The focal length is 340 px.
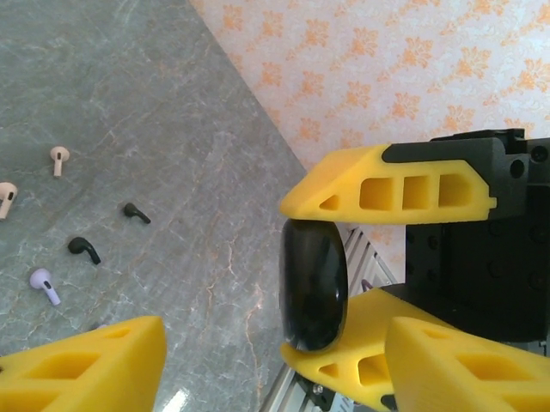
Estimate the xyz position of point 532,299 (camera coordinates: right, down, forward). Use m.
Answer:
(0.090, 0.032, 0.115)

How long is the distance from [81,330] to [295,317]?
0.26 m

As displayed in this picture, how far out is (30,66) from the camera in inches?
14.29

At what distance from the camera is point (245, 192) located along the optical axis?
0.54 meters

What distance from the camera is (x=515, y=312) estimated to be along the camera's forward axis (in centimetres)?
12.1

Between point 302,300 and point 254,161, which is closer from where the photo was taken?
point 302,300

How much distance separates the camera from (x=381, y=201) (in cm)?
11.1

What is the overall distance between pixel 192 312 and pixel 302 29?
0.56m

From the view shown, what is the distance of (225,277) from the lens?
0.43m

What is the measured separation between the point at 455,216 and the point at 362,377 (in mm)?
64

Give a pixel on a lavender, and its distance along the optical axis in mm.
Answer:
(43, 285), 274 mm

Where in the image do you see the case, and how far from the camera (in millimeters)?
(314,287), 100 millimeters

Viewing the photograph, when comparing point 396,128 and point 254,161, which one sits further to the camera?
point 396,128

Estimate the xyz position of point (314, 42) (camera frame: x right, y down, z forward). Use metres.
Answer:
(0.086, -0.320, 0.654)

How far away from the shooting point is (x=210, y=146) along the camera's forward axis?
20.55 inches

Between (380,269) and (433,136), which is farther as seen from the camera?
(380,269)

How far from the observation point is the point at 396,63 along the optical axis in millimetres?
610

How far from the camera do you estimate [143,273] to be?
1.160 feet

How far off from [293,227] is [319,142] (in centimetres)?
64.7
